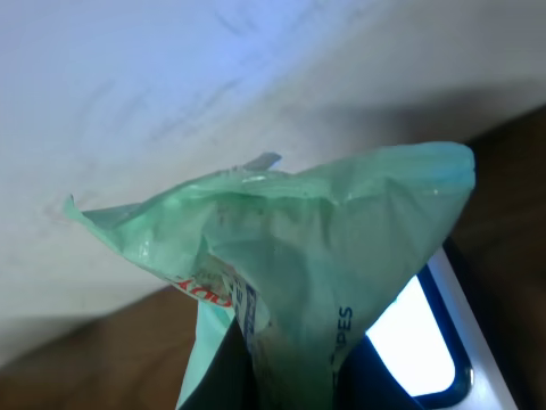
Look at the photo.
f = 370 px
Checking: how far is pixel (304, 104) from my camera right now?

217 millimetres

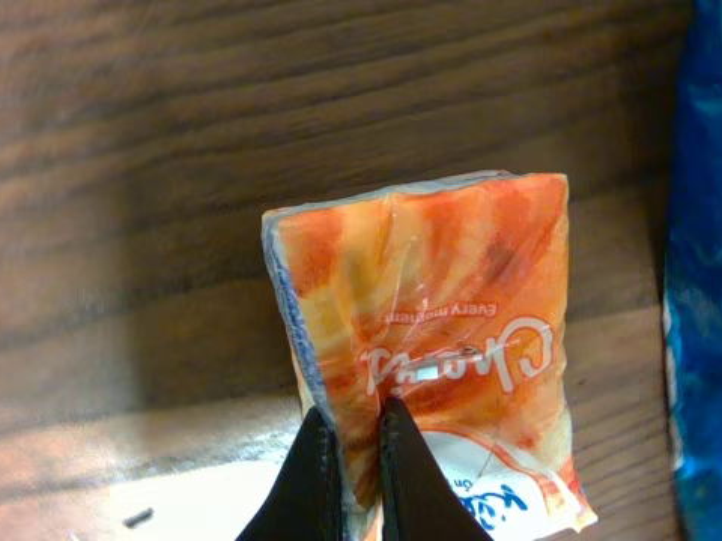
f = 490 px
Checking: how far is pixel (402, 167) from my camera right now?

106 millimetres

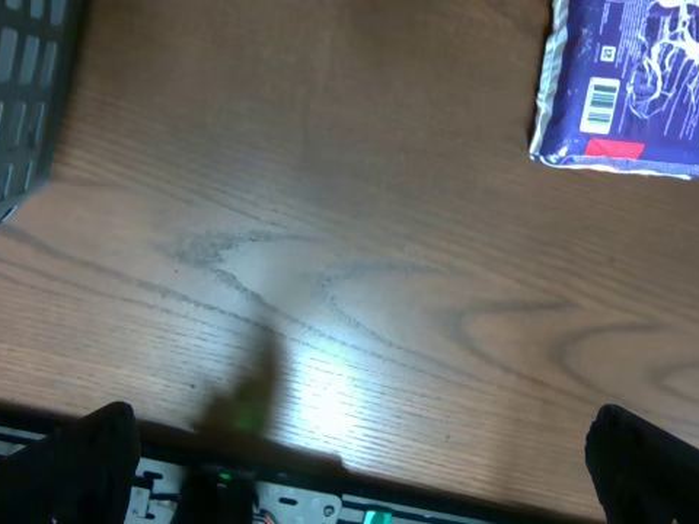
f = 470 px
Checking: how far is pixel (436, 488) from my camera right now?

424 millimetres

